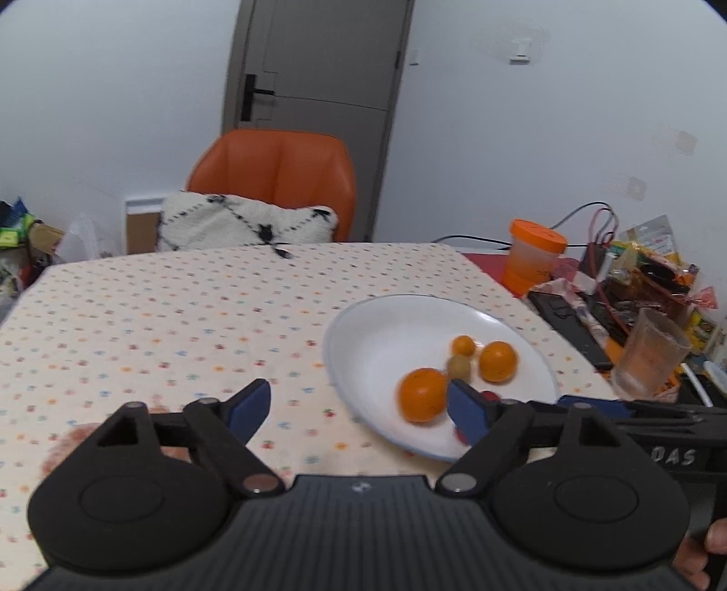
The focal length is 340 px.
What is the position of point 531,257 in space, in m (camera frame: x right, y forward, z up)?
(0.268, 0.478, 0.071)

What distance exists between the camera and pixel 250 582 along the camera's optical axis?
1.33 inches

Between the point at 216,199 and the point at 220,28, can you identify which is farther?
the point at 220,28

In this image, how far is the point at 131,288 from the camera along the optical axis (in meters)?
0.351

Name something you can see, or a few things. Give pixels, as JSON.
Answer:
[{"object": "clear ribbed drinking glass", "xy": [649, 355]}]

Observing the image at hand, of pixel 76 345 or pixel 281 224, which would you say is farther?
pixel 281 224

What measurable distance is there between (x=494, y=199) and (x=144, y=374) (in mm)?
1176

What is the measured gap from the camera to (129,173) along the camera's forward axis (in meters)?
1.258

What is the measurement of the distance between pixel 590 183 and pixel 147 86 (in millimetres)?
1785

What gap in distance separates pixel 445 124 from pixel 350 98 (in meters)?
0.551

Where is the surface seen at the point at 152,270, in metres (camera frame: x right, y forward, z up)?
(-0.282, 0.396, 0.044)

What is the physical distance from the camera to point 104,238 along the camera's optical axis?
1206 mm

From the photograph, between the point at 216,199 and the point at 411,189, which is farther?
the point at 411,189

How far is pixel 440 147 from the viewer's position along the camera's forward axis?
134.1cm

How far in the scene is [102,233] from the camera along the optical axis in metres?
1.211

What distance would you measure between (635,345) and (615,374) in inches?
1.93

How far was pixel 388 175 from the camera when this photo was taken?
175.3 cm

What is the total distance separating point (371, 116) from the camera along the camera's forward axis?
1.598m
